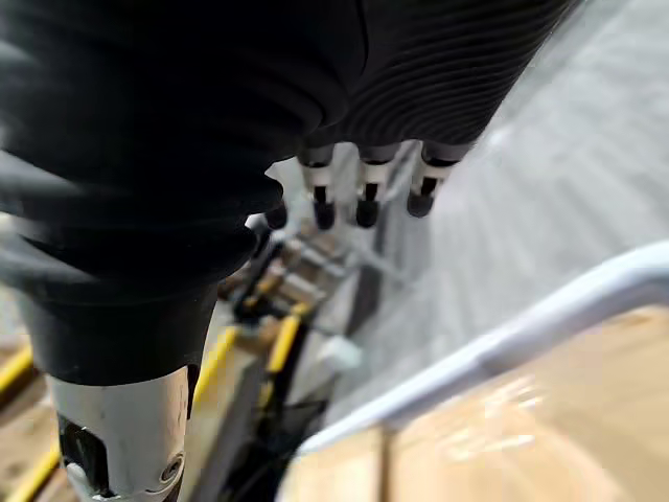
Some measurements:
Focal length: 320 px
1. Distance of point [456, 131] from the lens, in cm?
8.8 centimetres
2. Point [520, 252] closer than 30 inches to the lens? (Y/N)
N
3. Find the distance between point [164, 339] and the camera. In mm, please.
63 millimetres
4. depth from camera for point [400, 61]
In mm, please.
63 millimetres
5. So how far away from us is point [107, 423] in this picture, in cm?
6.4 centimetres
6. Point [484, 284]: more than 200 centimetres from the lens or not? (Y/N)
N
